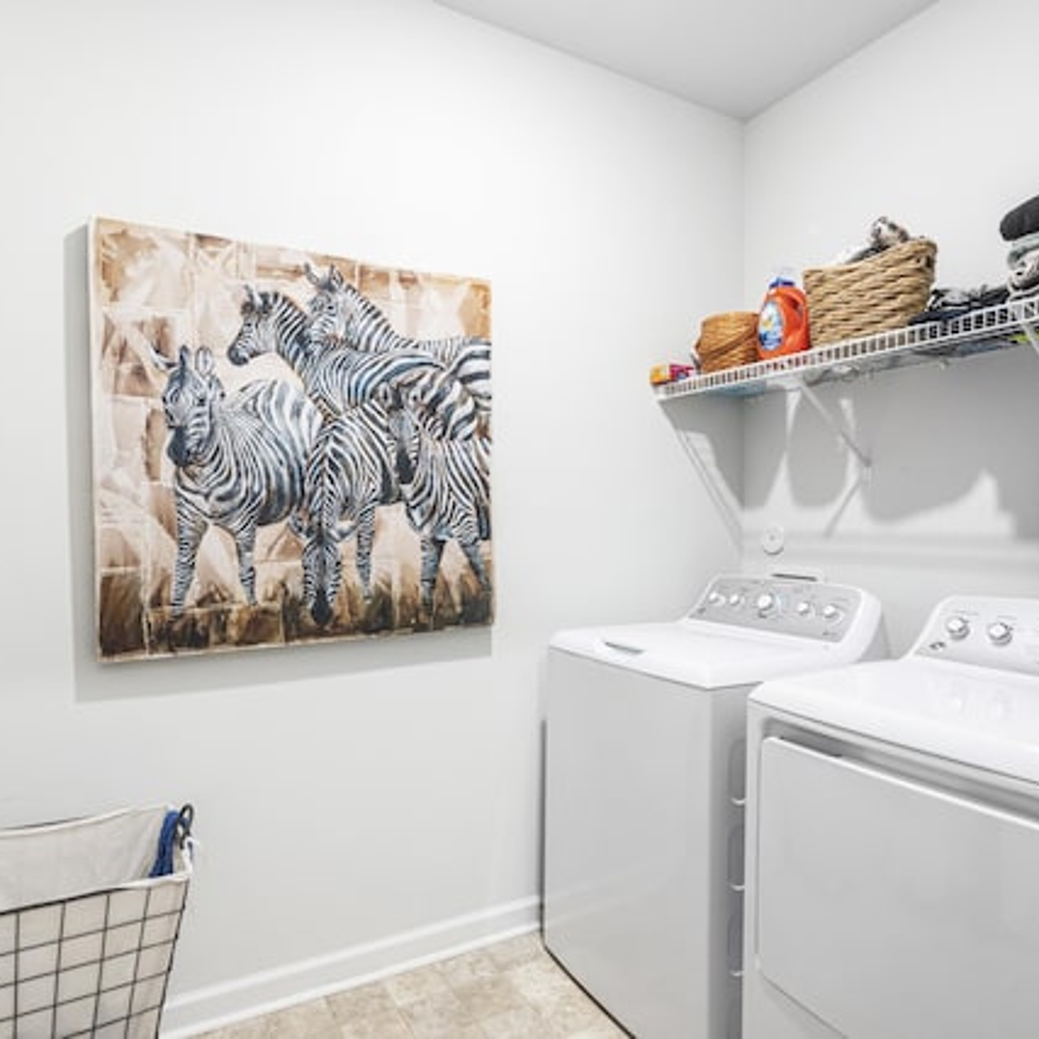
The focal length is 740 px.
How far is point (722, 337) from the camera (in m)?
2.19
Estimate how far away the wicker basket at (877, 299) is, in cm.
177.0
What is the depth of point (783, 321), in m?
2.03
